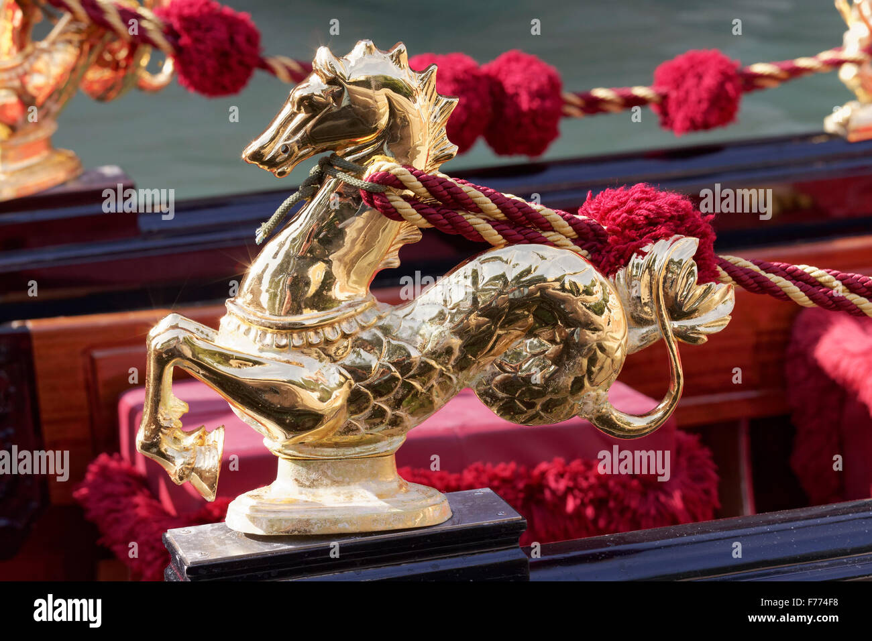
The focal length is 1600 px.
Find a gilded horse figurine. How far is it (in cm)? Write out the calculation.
Pixel: (416, 346)
Opposite edges: (150, 381), (695, 250)
Span in pixels = √((695 − 150)² + (381 − 250)²) = 561 px
True span ≈ 24.6 cm
Depth = focal length × true span ÷ span in pixels = 1600 × 24.6 ÷ 561 = 70.2 cm
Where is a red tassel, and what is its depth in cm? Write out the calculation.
Pixel: (697, 90)
Opposite edges: (655, 112), (738, 72)
Span in pixels = √((738 − 655)² + (112 − 72)²) = 92 px
True span ≈ 8.2 cm
Depth = focal length × true span ÷ span in pixels = 1600 × 8.2 ÷ 92 = 142.6 cm
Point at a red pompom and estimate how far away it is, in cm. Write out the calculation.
Pixel: (648, 225)
Opposite edges: (578, 209), (712, 239)
Span in pixels = √((712 − 578)² + (239 − 209)²) = 137 px
True span ≈ 6.2 cm
Depth = focal length × true span ÷ span in pixels = 1600 × 6.2 ÷ 137 = 72.4 cm
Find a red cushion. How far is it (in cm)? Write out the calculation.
Pixel: (424, 442)
Opposite edges: (123, 446), (672, 429)
Span in pixels = √((672 − 123)² + (446 − 429)²) = 549 px
True span ≈ 35.8 cm
Depth = focal length × true span ÷ span in pixels = 1600 × 35.8 ÷ 549 = 104.3 cm
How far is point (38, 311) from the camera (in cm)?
114.7
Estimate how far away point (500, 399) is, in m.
0.72
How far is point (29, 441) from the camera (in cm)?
111.7
